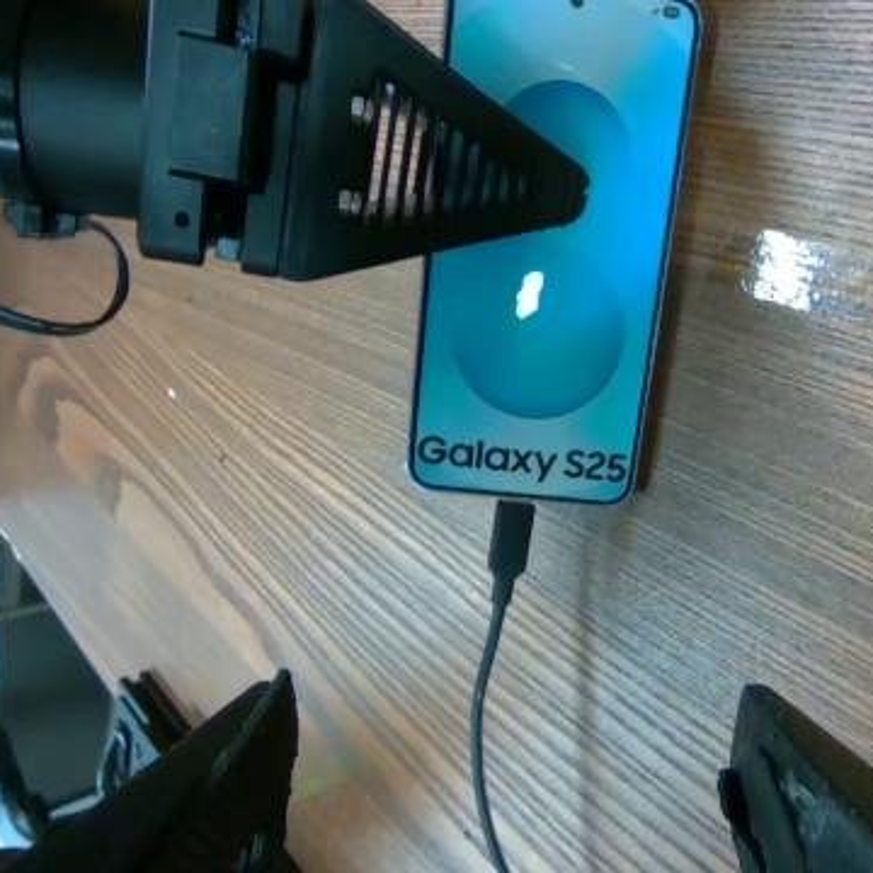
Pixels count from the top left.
What distance lies between the phone and the tips of the gripper (centimetres)?
14.5cm
